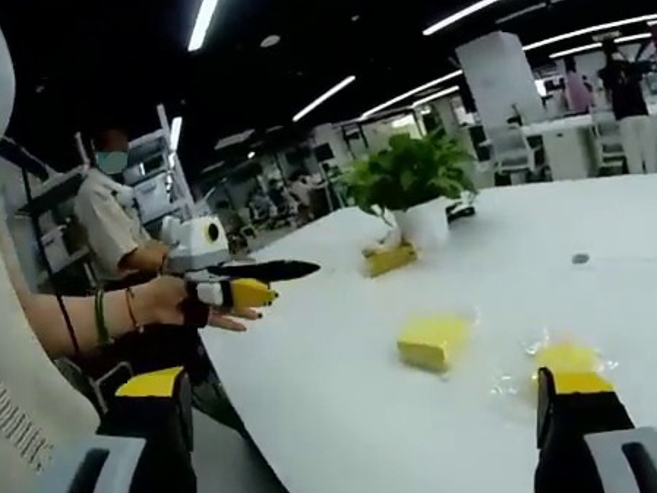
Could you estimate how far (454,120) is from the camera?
5.058 meters

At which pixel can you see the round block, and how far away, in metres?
[567,360], 0.247 metres

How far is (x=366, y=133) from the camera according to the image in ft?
18.201

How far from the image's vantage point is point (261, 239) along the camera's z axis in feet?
19.088

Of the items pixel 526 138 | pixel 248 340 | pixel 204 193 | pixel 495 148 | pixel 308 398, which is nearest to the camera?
pixel 308 398

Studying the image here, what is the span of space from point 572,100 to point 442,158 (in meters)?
4.766

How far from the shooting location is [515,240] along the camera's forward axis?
64.9cm

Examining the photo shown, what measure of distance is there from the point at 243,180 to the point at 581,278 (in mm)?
5821

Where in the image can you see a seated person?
(114, 227)

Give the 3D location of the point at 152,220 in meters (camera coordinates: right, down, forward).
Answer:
(-1.396, -0.195, 2.159)

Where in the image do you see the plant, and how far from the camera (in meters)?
(404, 185), 0.706 meters

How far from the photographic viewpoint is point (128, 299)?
36.3 centimetres

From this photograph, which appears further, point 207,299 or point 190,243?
point 190,243

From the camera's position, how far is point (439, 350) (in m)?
0.382

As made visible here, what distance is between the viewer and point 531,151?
2700mm

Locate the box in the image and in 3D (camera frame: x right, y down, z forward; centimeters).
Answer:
(391, 256), at (16.3, 2.7, 79.4)

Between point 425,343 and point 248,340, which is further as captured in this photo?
point 248,340

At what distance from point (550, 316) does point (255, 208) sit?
5.754m

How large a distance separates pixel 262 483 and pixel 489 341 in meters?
0.371

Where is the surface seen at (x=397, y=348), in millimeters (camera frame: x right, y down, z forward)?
(111, 172, 486)

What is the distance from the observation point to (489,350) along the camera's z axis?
1.249 feet

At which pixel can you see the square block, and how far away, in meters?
(433, 338), 0.405 meters
